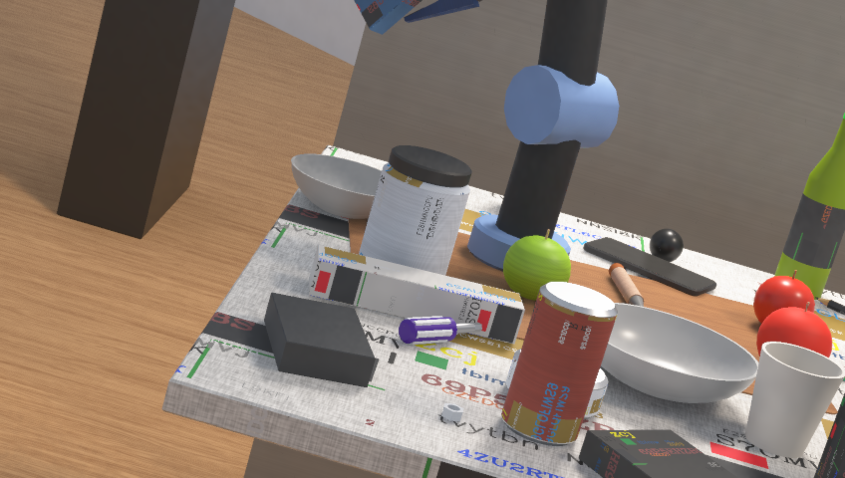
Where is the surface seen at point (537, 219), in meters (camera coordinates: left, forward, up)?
(-0.121, 1.944, 0.020)

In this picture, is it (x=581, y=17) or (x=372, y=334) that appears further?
(x=581, y=17)

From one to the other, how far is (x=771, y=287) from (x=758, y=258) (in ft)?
1.636

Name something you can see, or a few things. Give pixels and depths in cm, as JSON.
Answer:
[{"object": "box", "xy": [414, 293], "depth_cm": 170.4}, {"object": "can", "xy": [559, 363], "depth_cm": 148.5}]

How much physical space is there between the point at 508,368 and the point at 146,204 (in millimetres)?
2092

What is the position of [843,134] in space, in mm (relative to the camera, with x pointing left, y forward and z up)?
(-489, 2150, 121)

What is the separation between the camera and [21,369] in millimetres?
2909

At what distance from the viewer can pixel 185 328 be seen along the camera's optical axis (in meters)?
3.278

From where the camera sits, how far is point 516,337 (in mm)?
1723

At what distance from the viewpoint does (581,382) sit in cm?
149.5

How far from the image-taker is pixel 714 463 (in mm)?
1499

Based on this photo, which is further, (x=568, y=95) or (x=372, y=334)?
(x=568, y=95)

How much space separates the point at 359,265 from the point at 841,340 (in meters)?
0.637

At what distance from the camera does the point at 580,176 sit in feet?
8.110

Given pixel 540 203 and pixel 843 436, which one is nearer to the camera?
pixel 843 436

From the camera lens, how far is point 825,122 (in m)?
2.424

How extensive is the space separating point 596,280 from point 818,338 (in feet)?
0.908

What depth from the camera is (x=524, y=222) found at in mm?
1944
